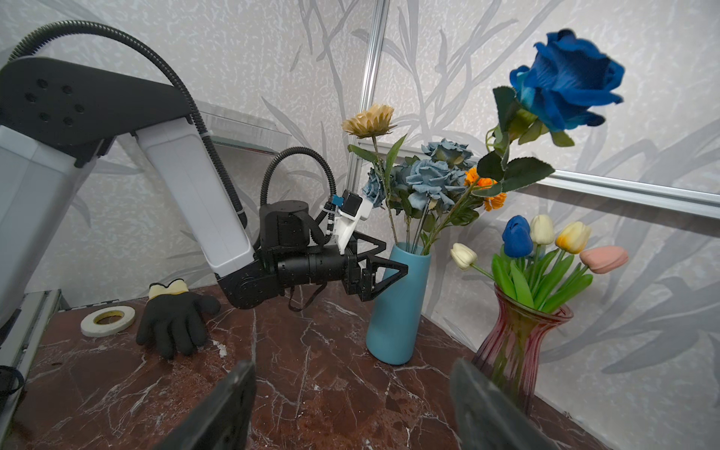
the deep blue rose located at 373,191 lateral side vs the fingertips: Right
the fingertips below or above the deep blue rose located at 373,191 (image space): Below
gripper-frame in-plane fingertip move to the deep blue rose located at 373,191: Right 3.3cm, then down 5.0cm
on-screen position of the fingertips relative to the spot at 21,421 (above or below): Above
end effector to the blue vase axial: 30.1cm
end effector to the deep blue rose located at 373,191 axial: 33.4cm
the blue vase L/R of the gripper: Right
